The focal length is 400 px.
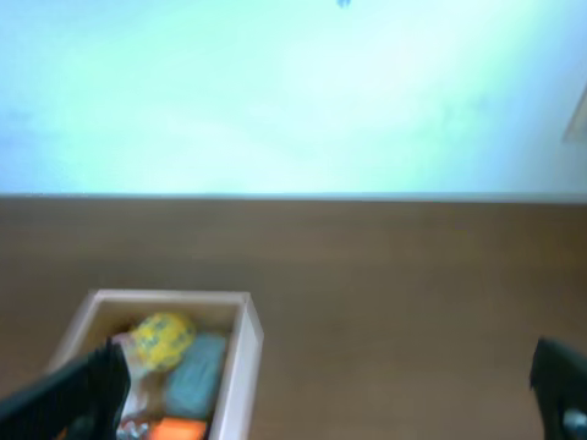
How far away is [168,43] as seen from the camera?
1.818 ft

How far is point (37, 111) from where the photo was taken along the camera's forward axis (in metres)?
0.661

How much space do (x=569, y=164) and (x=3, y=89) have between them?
911mm

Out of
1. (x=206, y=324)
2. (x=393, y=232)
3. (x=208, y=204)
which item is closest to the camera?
(x=206, y=324)

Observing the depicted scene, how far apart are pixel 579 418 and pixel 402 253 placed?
0.553 meters

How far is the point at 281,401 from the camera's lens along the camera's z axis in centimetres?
47.7

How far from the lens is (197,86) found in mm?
597

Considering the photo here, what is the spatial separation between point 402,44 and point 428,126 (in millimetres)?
139

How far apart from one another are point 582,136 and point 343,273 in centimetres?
42.8

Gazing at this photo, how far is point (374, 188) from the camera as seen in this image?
70.5 centimetres

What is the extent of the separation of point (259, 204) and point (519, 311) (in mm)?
448

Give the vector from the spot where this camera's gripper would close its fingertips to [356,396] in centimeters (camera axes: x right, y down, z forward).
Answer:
(7.0, 17.8, 37.7)

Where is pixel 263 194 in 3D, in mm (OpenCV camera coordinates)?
(-54, -47, 742)

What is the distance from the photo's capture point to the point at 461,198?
2.264ft

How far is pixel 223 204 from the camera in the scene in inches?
28.89

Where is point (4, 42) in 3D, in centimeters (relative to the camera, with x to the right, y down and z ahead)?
(-40.7, -25.1, 58.2)

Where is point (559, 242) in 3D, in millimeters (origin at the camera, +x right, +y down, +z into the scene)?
(422, 36, 599)

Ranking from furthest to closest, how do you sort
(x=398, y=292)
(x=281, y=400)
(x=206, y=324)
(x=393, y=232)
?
(x=393, y=232) > (x=398, y=292) > (x=206, y=324) > (x=281, y=400)

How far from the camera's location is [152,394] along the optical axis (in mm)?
498

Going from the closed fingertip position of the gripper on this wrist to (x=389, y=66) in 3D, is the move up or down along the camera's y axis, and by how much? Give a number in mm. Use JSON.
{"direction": "up", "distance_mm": 247}

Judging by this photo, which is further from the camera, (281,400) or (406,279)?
(406,279)

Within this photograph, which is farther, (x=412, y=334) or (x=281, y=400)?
(x=412, y=334)

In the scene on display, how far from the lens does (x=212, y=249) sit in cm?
65.9

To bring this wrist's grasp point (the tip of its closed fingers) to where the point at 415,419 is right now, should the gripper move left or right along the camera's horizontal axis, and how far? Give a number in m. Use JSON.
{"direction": "right", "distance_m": 0.134}

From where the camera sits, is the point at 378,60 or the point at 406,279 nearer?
the point at 378,60

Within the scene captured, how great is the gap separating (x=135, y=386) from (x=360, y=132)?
46.8 centimetres

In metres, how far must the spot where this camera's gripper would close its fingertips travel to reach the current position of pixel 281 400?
0.425
